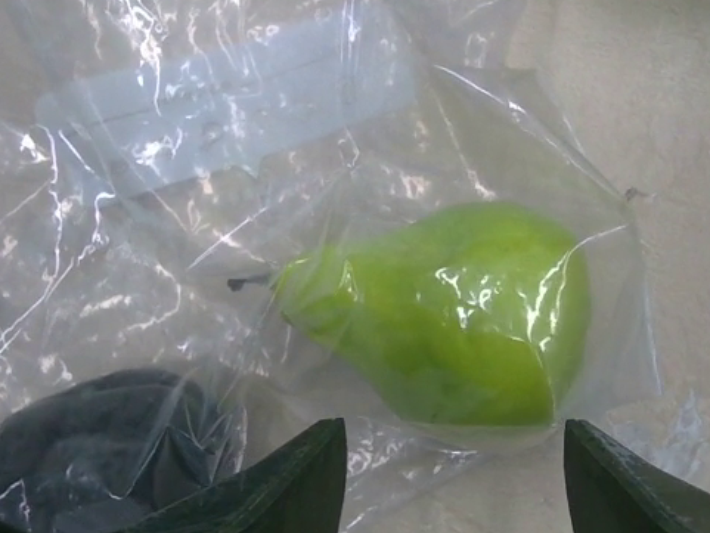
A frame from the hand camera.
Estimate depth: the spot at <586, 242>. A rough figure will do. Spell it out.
Twenty-two centimetres.
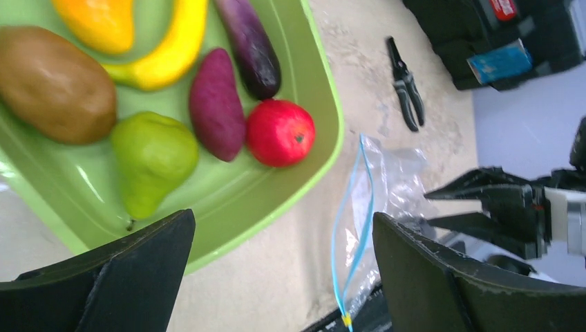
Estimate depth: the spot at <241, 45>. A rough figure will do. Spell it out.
Thirty-one centimetres.
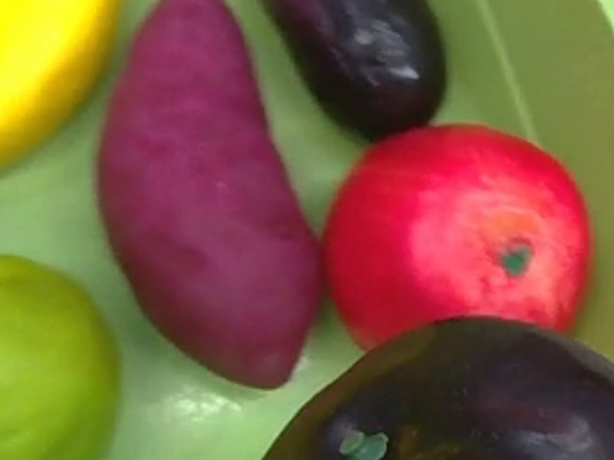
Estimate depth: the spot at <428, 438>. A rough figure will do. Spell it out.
Twelve centimetres.
